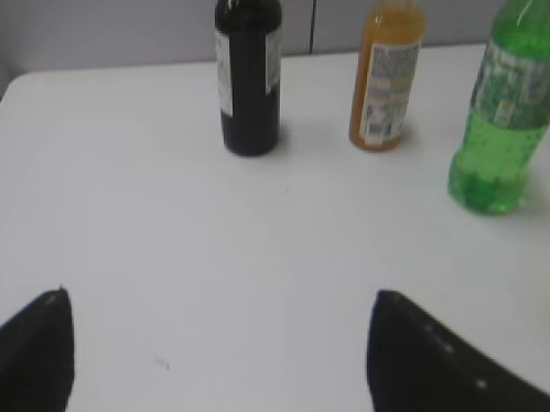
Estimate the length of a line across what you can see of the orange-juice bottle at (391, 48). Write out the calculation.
Actual span ≈ 4.6 cm
Endpoints: (361, 42), (416, 54)
Span in the image = √((416 − 361)² + (54 − 42)²) = 56 px
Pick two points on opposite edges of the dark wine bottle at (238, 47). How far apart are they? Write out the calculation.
Actual span ≈ 5.6 cm
Endpoints: (216, 47), (280, 47)
Span in the image = 280 − 216 = 64 px
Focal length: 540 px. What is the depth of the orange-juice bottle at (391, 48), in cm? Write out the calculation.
Depth = focal length × actual span ÷ span in the image = 540 × 4.6 ÷ 56 = 44.4 cm
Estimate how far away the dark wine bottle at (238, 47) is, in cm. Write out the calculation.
Depth = focal length × actual span ÷ span in the image = 540 × 5.6 ÷ 64 = 47.2 cm
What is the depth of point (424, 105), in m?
0.578
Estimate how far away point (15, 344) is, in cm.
9.2
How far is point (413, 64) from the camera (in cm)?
46.7
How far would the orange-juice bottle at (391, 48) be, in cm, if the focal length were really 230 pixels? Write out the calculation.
Depth = focal length × actual span ÷ span in the image = 230 × 4.6 ÷ 56 = 18.9 cm
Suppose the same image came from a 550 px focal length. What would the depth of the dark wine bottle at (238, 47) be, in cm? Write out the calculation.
Depth = focal length × actual span ÷ span in the image = 550 × 5.6 ÷ 64 = 48.1 cm
